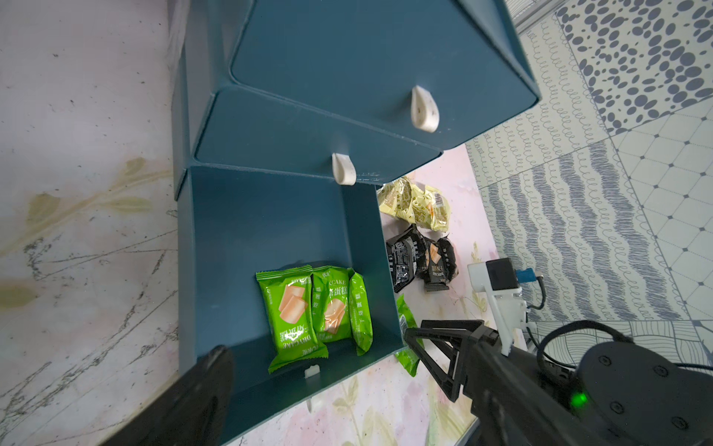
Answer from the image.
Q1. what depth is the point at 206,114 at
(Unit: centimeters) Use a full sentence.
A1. The camera sees the point at 206,114 at a depth of 11.9 cm.

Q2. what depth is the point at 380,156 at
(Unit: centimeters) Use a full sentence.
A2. The camera sees the point at 380,156 at a depth of 20.5 cm.

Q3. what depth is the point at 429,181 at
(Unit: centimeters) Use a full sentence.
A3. The camera sees the point at 429,181 at a depth of 50.2 cm.

